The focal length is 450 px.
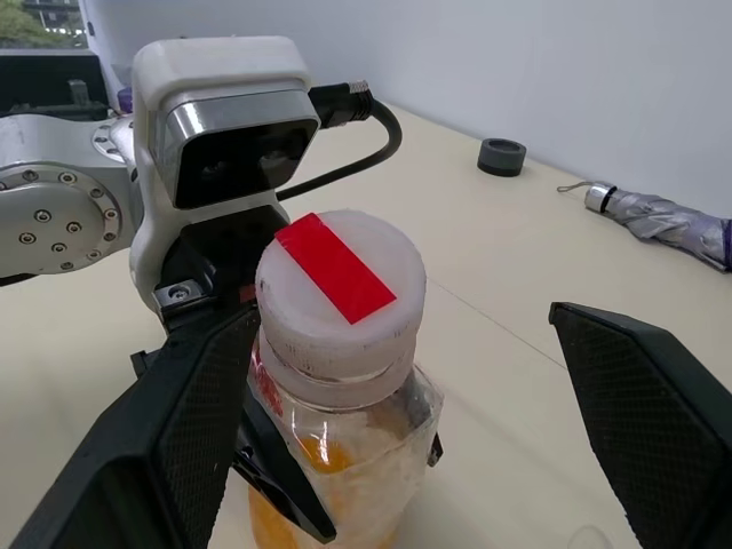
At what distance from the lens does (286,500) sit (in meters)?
0.12

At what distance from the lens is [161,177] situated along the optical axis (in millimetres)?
139

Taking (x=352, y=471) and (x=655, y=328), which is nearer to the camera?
(x=655, y=328)

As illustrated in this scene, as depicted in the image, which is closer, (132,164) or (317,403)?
(317,403)

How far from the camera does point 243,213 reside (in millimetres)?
170

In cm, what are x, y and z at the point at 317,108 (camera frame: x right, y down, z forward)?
(-1.4, -5.8, 15.7)

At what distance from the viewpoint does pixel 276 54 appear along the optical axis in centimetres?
12.9

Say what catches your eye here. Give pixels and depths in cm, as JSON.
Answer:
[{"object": "cap", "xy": [339, 291], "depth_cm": 10.2}]

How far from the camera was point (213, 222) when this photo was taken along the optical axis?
0.16 m

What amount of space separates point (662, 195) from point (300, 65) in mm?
641

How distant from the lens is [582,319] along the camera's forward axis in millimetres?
91

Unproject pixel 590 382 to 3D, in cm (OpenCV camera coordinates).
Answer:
(4.5, 2.1, 8.8)

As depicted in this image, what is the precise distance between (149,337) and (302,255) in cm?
26.8

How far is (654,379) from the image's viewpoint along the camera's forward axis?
0.226ft

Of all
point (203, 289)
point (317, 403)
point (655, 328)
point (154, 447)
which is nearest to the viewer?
point (154, 447)

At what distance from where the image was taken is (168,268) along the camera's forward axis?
172 millimetres
